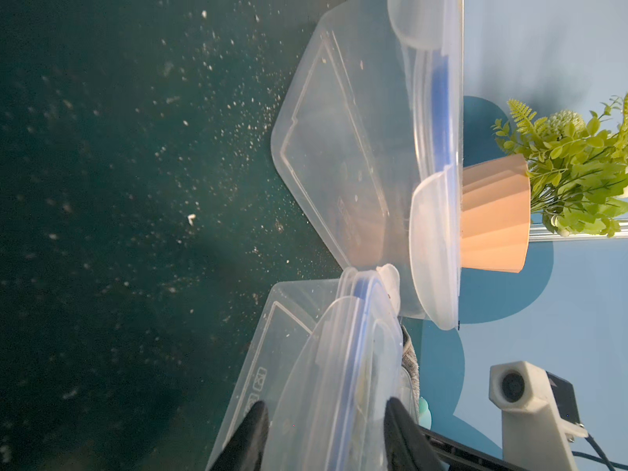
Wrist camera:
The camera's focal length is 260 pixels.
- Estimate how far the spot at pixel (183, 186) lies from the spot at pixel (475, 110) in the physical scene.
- About 615 mm.
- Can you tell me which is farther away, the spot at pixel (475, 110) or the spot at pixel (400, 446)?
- The spot at pixel (475, 110).
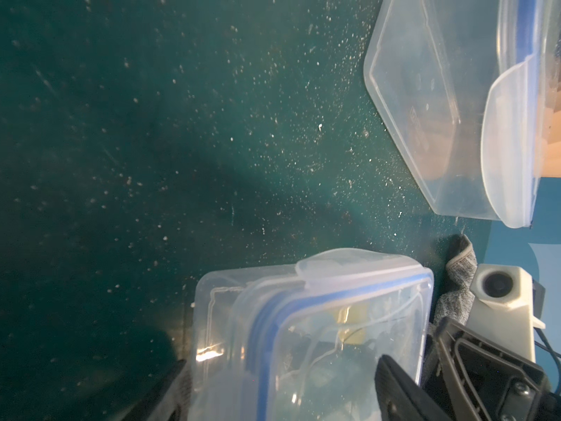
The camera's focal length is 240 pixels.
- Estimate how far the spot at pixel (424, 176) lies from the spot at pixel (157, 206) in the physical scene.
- About 266 mm.
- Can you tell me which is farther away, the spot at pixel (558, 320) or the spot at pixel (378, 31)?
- The spot at pixel (558, 320).
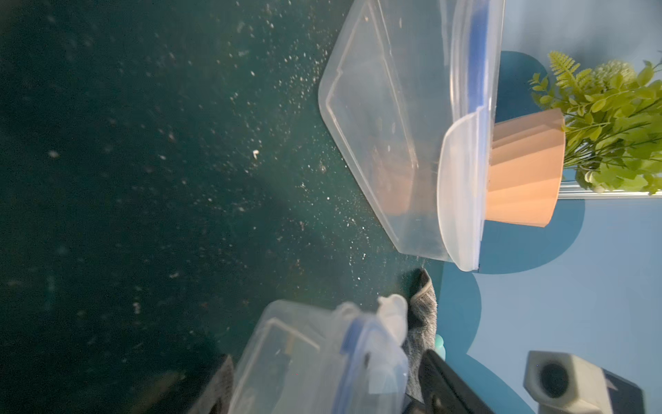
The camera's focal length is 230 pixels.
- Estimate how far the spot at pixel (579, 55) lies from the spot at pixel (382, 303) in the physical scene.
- About 578 mm.
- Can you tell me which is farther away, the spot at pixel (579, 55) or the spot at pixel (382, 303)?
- The spot at pixel (579, 55).
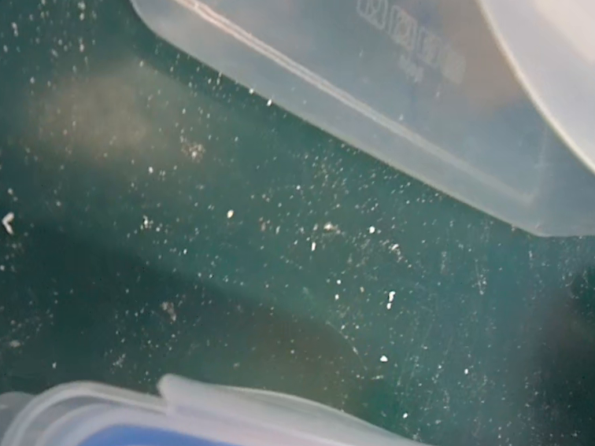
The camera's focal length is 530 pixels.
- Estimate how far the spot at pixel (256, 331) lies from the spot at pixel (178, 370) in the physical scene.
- About 28 mm.
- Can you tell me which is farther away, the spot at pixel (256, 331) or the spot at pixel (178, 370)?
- The spot at pixel (256, 331).
